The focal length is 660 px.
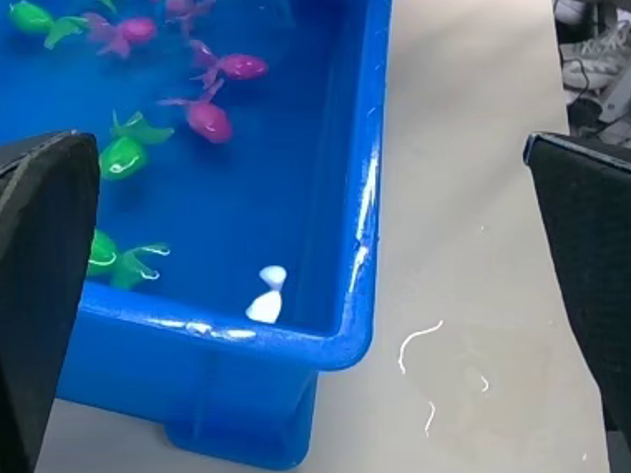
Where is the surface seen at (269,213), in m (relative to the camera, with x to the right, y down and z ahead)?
(-0.018, -0.009, 0.243)

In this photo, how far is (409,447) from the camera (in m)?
0.21

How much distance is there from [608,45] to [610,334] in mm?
1455

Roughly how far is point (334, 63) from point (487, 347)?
0.485ft

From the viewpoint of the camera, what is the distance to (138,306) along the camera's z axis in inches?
5.47

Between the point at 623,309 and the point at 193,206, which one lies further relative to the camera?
the point at 193,206

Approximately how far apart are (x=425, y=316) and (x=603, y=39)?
134.0 cm

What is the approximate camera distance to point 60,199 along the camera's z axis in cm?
7.7

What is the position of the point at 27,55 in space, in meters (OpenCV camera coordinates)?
(-0.128, -0.080, 0.273)

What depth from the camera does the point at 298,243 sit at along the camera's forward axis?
23.8 cm

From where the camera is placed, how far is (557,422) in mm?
228

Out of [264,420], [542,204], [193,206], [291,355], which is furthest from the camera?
[193,206]

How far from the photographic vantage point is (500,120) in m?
0.34

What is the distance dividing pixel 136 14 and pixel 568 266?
10.67 inches

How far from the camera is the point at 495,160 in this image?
31.5 centimetres

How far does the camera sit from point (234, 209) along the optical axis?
24.0cm

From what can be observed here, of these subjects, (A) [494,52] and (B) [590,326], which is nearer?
(B) [590,326]

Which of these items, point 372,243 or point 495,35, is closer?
point 372,243

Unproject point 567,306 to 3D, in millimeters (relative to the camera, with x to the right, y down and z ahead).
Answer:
(34, 9, 93)

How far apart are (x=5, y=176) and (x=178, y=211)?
16.7 centimetres

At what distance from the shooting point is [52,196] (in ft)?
0.24

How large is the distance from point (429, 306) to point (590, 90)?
131.9 cm

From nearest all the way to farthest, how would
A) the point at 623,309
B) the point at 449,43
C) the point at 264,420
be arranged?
the point at 623,309 → the point at 264,420 → the point at 449,43
